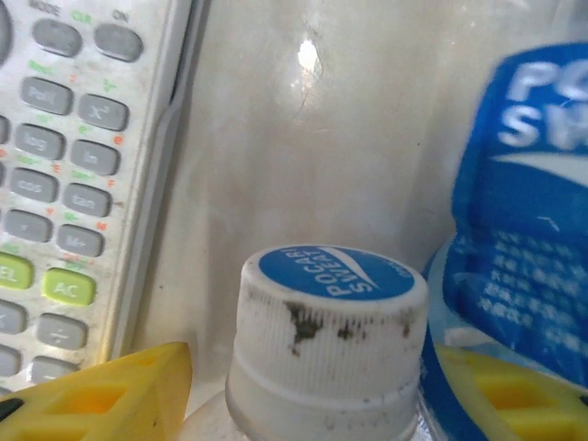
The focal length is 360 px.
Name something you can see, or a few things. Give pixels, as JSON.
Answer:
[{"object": "blue-labelled bottle", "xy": [533, 184]}]

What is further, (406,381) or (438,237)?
(438,237)

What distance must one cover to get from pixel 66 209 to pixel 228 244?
0.04m

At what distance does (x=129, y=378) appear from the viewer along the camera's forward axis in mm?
71

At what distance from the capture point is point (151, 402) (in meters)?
0.07

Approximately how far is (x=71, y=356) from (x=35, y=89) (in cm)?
6.0

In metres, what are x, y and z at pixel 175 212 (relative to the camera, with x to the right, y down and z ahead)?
(-0.030, -0.003, 0.091)

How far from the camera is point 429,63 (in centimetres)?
8.4

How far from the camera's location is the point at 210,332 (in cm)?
9.8

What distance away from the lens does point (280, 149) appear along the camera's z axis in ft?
0.29

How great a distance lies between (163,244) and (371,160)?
57mm

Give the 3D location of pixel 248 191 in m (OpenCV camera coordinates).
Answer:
(-0.011, -0.008, 0.090)

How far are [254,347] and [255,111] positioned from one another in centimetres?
5.4

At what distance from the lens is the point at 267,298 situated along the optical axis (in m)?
0.06

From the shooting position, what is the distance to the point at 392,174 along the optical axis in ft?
0.29

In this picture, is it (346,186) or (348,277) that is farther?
(346,186)

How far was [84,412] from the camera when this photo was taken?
0.233 feet
